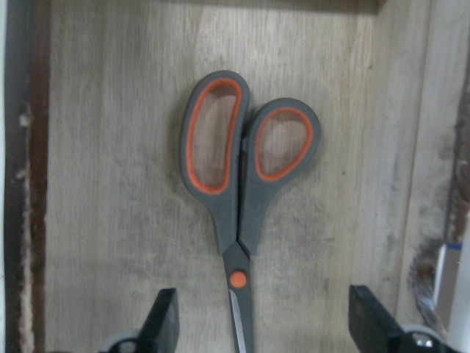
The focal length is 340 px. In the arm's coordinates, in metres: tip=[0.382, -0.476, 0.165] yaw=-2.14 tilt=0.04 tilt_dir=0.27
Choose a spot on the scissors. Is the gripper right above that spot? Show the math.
Scissors: at (237, 201)
Where the gripper would land: (258, 264)
Gap right in the image ~ -0.012 m
Gap up in the image ~ 0.041 m
Image right, in the arm's axes = (cos(yaw), sin(yaw)) = (cos(-2.14), sin(-2.14)) = (-0.539, -0.842)
Image up, in the arm's axes = (-sin(yaw), cos(yaw)) = (0.842, -0.539)
Move = gap right * image right + gap up * image up = -0.012 * (-0.539, -0.842) + 0.041 * (0.842, -0.539) = (0.041, -0.012) m
Goal = tip + move = (0.382, -0.476) + (0.041, -0.012) = (0.423, -0.488) m
Length of the move = sqrt(0.041**2 + (-0.012)**2) = 0.043 m
Lined up (within 0.02 m)? 0.043 >= 0.02, so no
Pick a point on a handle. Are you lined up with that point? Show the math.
Handle: at (219, 198)
Where the gripper would land: (258, 264)
Gap right in the image ~ -0.022 m
Gap up in the image ~ 0.044 m
Image right, in the arm's axes = (cos(yaw), sin(yaw)) = (cos(-2.14), sin(-2.14)) = (-0.539, -0.842)
Image up, in the arm's axes = (-sin(yaw), cos(yaw)) = (0.842, -0.539)
Move = gap right * image right + gap up * image up = -0.022 * (-0.539, -0.842) + 0.044 * (0.842, -0.539) = (0.049, -0.005) m
Goal = tip + move = (0.382, -0.476) + (0.049, -0.005) = (0.431, -0.481) m
Length of the move = sqrt(0.049**2 + (-0.005)**2) = 0.049 m
Lined up (within 0.02 m)? 0.049 >= 0.02, so no
